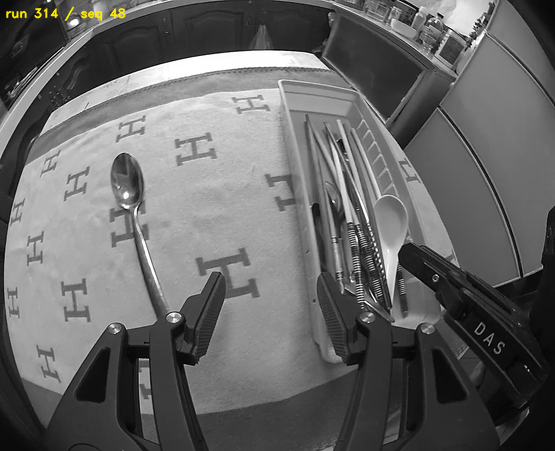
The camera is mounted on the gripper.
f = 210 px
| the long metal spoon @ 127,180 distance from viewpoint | 0.181 meters |
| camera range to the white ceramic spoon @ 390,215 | 0.193 meters |
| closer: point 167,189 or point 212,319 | point 212,319 |
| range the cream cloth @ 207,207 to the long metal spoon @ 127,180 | 0.094 meters |
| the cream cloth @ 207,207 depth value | 0.198 meters |
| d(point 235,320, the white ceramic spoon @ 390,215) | 0.177 meters |
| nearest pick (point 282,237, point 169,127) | point 282,237 |
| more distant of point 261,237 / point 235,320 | point 261,237 |
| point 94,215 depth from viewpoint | 0.177 meters |
